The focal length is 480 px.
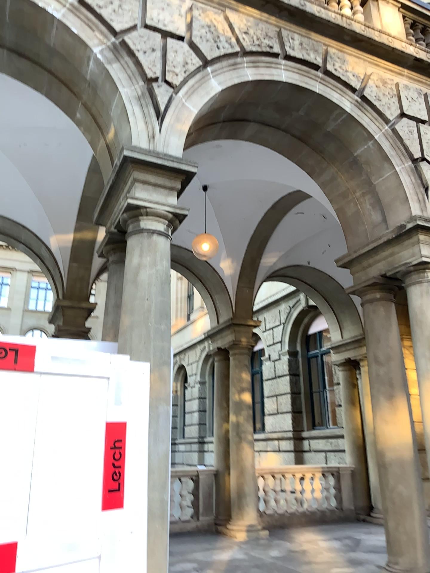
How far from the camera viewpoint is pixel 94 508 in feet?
8.99

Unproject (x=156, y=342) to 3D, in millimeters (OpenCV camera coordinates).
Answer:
(-405, 438, 3365)

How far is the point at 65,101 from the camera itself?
15.4 ft

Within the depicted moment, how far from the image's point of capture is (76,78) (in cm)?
437

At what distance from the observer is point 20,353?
2.64m

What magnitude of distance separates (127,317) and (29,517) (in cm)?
143

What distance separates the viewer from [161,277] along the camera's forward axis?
11.7 feet

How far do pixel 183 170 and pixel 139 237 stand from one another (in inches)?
25.5

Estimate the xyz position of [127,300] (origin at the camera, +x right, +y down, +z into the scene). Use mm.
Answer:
(-643, 145, 3547)

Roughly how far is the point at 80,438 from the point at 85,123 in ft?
10.5

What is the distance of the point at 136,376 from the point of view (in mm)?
3092

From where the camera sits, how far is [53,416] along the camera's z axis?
2691mm

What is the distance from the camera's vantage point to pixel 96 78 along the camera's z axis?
411 cm

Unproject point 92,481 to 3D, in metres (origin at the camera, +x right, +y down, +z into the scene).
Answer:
(-0.71, 1.17, 2.77)

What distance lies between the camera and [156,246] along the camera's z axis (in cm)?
365
